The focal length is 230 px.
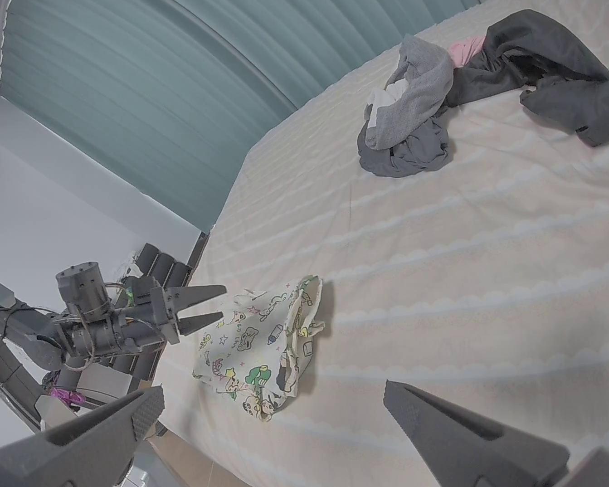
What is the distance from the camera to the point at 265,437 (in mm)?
278

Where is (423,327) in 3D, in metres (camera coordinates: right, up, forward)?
(0.143, -0.094, 0.255)

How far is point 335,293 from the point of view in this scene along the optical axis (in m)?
0.372

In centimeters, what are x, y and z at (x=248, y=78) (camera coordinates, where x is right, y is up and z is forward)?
(-31.7, 105.0, 130.7)

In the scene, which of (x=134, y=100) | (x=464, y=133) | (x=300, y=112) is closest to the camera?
(x=464, y=133)

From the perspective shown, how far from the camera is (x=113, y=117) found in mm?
1414

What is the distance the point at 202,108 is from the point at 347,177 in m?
1.465

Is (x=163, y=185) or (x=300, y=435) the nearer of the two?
(x=300, y=435)

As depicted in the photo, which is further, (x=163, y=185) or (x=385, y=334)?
(x=163, y=185)

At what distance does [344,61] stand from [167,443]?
8.373ft

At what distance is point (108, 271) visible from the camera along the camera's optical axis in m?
1.665

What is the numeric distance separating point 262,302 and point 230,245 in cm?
41.6

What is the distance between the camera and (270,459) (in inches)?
9.84

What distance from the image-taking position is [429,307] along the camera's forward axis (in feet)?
0.870

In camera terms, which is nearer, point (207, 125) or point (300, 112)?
point (300, 112)

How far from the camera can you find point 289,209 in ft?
2.086

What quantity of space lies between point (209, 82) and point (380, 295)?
1668 mm

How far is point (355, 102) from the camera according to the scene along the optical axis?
76.8 cm

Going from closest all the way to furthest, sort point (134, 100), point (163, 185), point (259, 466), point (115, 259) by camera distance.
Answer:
point (259, 466)
point (134, 100)
point (115, 259)
point (163, 185)

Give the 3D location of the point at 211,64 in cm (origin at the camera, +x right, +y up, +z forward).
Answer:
(-53.7, 114.5, 122.0)

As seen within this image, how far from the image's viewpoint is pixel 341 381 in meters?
0.275

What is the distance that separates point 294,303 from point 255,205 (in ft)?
1.860

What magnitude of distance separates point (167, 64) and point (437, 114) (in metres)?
1.644
